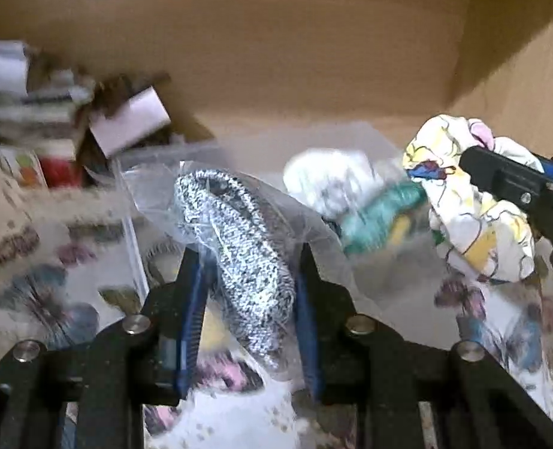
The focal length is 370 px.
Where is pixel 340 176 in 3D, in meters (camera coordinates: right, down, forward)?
(0.049, -0.036, 0.277)

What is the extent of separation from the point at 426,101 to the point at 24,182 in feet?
1.758

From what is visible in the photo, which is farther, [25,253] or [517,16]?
[517,16]

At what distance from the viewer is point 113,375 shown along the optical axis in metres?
0.066

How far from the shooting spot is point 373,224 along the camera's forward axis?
27.6 centimetres

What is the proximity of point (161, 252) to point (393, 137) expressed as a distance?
0.394 metres

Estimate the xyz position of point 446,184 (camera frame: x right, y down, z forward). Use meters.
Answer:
(0.074, -0.015, 0.148)

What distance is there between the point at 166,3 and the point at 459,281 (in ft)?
1.306

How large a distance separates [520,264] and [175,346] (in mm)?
138

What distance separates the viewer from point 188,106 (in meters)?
0.394

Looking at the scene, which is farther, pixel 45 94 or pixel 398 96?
pixel 398 96

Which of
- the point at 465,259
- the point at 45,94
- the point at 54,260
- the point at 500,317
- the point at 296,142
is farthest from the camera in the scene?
the point at 296,142

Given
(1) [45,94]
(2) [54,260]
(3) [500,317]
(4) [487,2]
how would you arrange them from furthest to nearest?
(4) [487,2] → (3) [500,317] → (2) [54,260] → (1) [45,94]

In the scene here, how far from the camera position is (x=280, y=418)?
211 millimetres

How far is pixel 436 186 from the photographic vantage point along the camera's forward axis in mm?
149

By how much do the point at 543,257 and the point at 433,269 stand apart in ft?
0.520

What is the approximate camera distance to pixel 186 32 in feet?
1.108

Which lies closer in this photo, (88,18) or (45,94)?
(45,94)

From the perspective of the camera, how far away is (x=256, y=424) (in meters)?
0.206

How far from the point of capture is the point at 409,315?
0.937 ft

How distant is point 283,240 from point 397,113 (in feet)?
1.513

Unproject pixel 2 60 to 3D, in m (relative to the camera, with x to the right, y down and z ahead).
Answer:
(-0.189, -0.105, 0.183)

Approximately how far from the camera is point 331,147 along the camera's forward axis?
377mm
